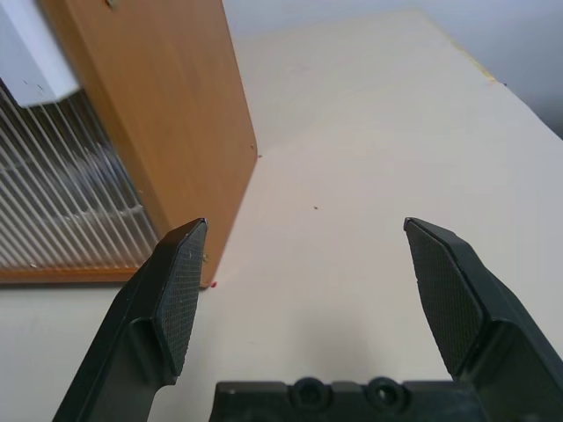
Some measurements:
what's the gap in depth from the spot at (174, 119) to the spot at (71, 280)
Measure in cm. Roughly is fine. Around 4 centimeters deeper.
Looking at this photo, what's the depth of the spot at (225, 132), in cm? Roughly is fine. Looks like 25 centimeters.
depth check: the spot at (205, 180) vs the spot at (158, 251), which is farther The spot at (205, 180) is the more distant one.
